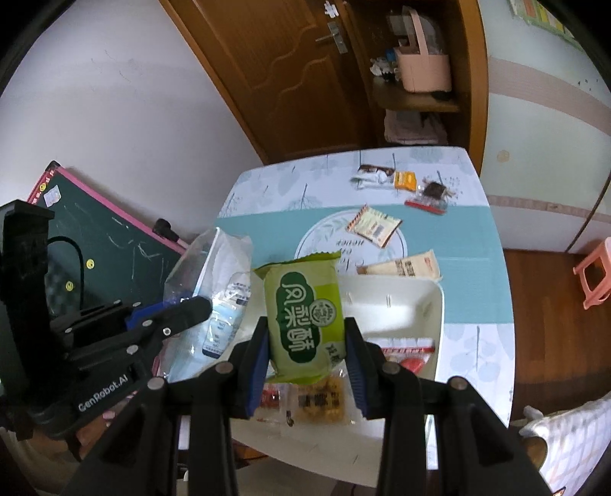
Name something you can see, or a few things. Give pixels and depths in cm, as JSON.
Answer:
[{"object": "red-and-white packet", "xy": [408, 345], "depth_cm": 24.1}, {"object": "green pastry packet", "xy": [303, 305], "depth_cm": 11.2}, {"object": "small striped-edge sachet", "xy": [374, 225], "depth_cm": 39.9}, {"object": "beige packet", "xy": [404, 267], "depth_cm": 33.9}, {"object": "white tray", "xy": [427, 301], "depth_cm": 27.6}]

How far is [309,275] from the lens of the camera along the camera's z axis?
117mm

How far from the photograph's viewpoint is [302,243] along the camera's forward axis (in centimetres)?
45.3

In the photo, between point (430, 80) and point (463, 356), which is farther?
point (430, 80)

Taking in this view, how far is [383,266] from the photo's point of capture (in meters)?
0.356

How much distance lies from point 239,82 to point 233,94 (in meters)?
0.098

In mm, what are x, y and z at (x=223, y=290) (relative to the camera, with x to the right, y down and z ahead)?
(-60, 20, 161)

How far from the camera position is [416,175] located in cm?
44.2

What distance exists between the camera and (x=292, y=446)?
24.6cm

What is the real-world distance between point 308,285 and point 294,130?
4.925 feet

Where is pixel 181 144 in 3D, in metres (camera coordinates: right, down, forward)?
(-0.648, -0.611, 0.970)

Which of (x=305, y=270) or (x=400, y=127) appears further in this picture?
(x=400, y=127)

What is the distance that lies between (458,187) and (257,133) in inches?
55.64

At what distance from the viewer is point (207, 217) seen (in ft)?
3.982

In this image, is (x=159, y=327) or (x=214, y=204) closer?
(x=159, y=327)

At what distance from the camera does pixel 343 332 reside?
4.27 inches

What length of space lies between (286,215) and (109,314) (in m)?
0.427

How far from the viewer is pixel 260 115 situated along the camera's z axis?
4.166 feet
